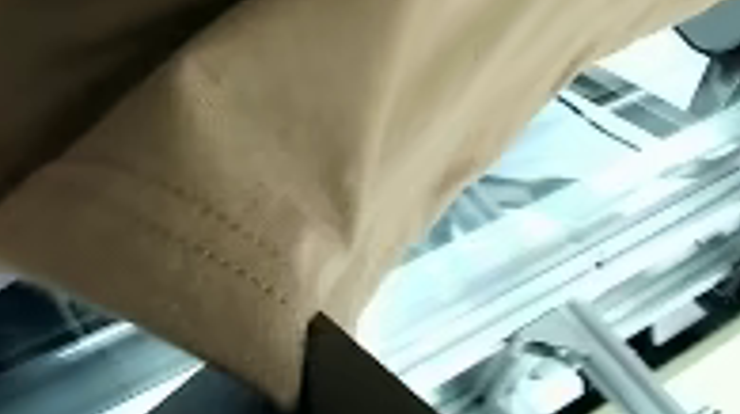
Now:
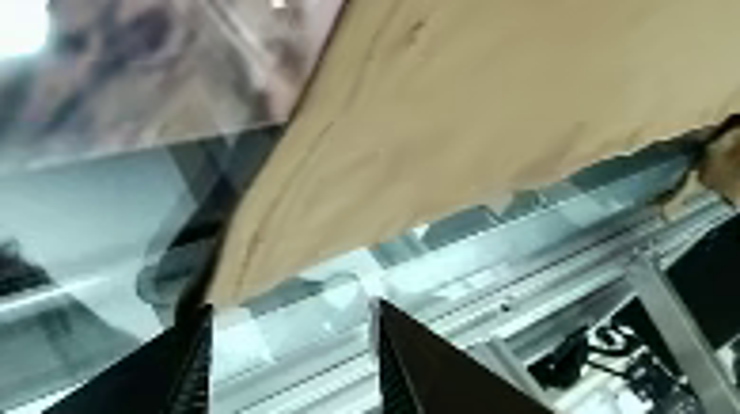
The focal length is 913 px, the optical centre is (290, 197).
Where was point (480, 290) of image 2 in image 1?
[549, 258]
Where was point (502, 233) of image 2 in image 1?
[535, 212]
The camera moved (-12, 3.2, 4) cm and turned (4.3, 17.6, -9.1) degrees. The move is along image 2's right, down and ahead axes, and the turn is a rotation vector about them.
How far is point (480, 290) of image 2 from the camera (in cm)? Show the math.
Same point in image 1: (549, 258)
Lens distortion: small
With the camera's turn undone = (549, 258) rotated by (-4.3, -17.6, 9.1) degrees = (246, 341)
Shift in x = 246 − 480 = -234 px
Pixels from centre = 246 − 290 = -44 px
Depth = (focal length × move right − pixels from centre × move ahead) / shift = (913 × (-12) − (-44) × 4) / (-234) = (-10956 − (-176)) / (-234) = -10780 / (-234) = 46.1 cm
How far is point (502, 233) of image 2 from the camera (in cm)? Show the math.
Same point in image 1: (535, 212)
Lens distortion: small
With the camera's turn undone = (535, 212) rotated by (-4.3, -17.6, 9.1) degrees = (240, 295)
Shift in x = 240 − 502 = -262 px
Pixels from centre = 240 − 290 = -50 px
Depth = (focal length × move right − pixels from centre × move ahead) / shift = (913 × (-12) − (-50) × 4) / (-262) = (-10956 − (-200)) / (-262) = -10756 / (-262) = 41.1 cm
